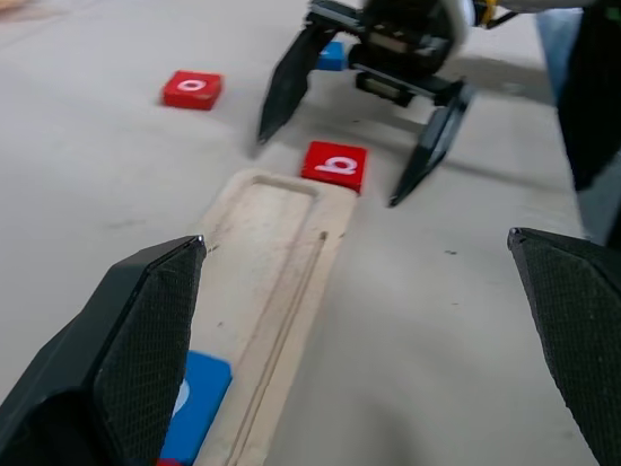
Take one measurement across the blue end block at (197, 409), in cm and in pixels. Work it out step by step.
True size ~ 3.0 cm
Endpoints: (182, 464), (212, 357)
Size in the image = sqrt((212 - 182)**2 + (464 - 357)**2) = 111 px
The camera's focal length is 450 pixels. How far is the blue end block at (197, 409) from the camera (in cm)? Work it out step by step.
Depth = focal length * true size / size in the image = 450 * 3.0 / 111 = 12.2 cm
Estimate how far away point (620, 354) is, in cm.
6.6
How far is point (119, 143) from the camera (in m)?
0.238
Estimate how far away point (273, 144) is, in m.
0.245
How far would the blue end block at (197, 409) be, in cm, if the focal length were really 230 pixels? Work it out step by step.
Depth = focal length * true size / size in the image = 230 * 3.0 / 111 = 6.2 cm
